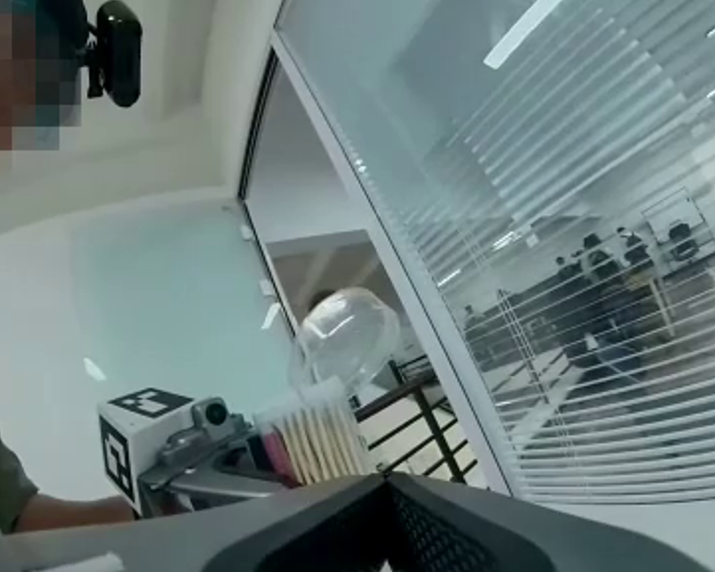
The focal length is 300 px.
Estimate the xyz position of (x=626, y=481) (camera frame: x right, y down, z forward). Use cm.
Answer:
(42.1, 29.8, 29.5)

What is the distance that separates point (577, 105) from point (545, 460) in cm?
58.5

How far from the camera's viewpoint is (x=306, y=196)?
1.900 meters

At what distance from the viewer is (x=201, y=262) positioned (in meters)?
1.412

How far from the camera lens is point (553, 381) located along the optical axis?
41.0 centimetres

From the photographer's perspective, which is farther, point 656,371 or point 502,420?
point 502,420

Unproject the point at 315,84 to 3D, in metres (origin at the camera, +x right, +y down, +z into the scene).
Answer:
(-0.125, -0.563, 0.779)

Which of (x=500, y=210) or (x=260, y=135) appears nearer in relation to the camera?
(x=500, y=210)

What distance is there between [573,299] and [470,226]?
0.211 metres

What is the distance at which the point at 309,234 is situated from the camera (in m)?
1.879

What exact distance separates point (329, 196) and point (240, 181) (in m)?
0.619

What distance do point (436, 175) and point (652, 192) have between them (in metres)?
0.352

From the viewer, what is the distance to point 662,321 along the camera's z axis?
0.870 feet

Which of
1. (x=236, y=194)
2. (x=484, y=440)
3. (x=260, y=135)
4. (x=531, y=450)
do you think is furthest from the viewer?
(x=236, y=194)

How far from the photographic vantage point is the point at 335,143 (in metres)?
0.734

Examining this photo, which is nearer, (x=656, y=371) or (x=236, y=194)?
(x=656, y=371)

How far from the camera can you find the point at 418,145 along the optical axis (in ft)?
1.807

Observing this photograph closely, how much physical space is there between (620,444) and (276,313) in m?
1.405

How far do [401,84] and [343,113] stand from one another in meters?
0.198

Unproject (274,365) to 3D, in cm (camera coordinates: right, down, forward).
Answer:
(-39.1, 35.9, 134.4)

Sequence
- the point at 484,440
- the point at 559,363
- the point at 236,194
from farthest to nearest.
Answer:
the point at 236,194 > the point at 484,440 > the point at 559,363

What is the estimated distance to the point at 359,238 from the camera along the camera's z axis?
2.155 meters

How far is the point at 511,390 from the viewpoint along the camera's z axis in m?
0.481
